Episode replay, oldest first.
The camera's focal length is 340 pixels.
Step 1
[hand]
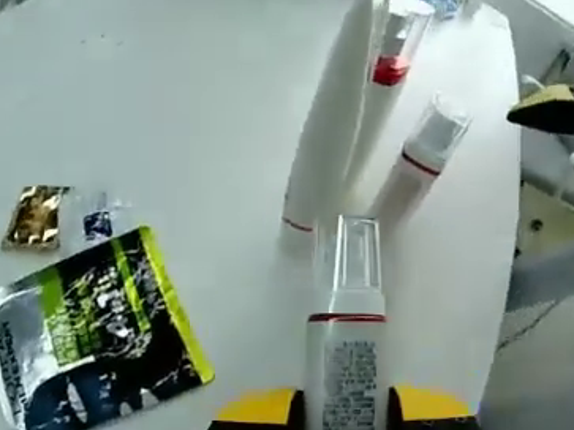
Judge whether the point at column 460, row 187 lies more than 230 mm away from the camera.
Yes
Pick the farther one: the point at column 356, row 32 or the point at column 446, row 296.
The point at column 446, row 296
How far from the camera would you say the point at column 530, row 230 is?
1385 mm
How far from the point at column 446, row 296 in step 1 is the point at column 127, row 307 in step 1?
236 mm
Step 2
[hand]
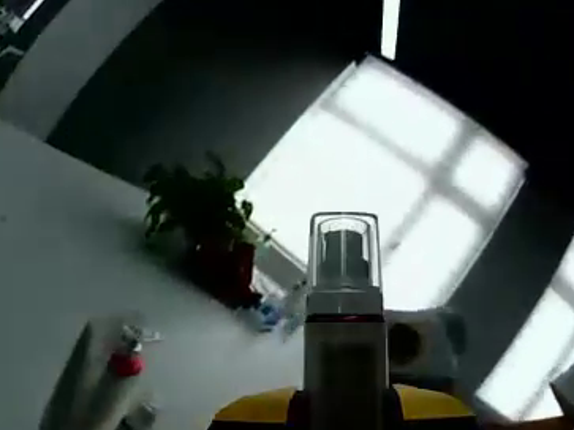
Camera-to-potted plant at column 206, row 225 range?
988 mm
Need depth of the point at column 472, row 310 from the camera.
2125 mm
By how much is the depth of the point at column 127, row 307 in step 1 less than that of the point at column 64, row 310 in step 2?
224 mm
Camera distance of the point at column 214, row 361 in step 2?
643 mm
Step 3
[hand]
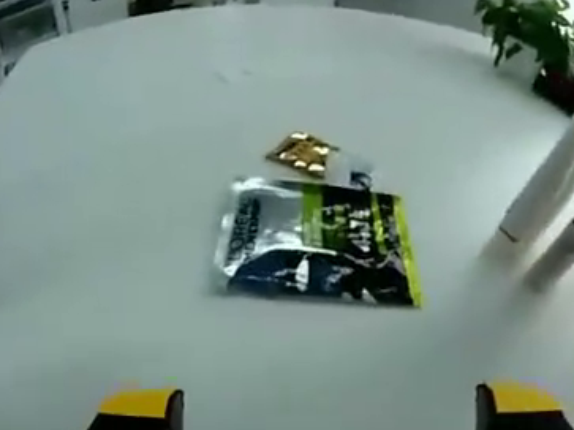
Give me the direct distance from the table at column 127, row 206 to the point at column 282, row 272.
153 mm
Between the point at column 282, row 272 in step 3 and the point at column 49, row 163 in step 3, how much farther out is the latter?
68 mm
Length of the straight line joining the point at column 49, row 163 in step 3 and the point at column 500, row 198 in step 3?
530 mm
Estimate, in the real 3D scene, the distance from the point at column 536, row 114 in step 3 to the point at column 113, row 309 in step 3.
883 mm
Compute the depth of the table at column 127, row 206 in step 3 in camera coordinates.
278 mm
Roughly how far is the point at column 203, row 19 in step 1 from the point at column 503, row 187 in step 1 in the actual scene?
499 mm
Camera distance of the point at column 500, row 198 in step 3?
342 mm
